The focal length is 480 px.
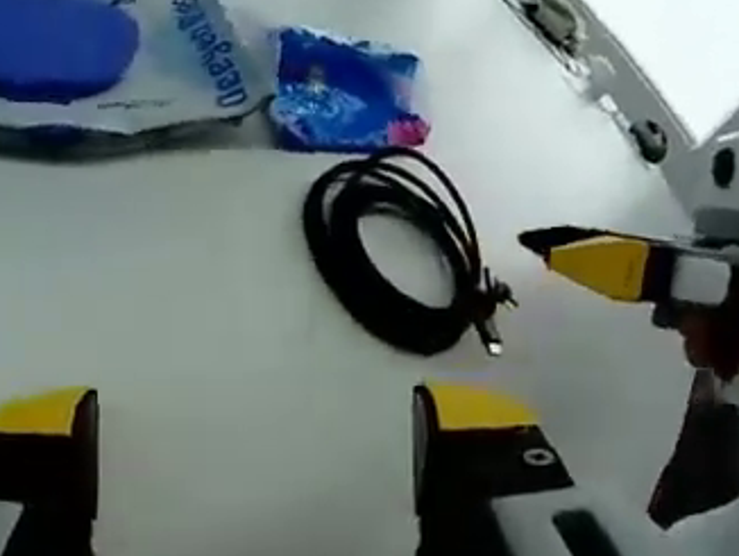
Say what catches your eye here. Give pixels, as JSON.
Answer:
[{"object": "coiled black cable", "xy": [400, 250]}]

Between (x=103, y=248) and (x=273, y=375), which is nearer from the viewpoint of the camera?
(x=103, y=248)

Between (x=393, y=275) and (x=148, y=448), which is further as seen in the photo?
(x=393, y=275)

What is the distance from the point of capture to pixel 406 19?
1.540ft

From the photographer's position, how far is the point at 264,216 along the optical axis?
20.5cm

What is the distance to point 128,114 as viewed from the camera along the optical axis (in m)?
0.166

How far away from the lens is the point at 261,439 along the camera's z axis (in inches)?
6.23

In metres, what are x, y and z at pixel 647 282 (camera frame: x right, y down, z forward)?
(0.127, 0.009, 0.192)

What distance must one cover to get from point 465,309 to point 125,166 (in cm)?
17.6

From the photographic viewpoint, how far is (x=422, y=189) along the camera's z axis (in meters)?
0.290

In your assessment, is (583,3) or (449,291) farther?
(583,3)

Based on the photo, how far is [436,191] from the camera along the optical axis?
1.016 ft

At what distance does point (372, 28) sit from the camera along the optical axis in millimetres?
392

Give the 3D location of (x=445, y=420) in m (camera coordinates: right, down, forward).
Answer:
(0.018, 0.033, 0.107)

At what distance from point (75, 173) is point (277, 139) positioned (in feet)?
0.360

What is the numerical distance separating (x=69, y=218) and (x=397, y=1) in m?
0.480

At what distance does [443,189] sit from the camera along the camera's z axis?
0.317m

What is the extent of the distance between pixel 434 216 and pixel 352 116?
7.8cm
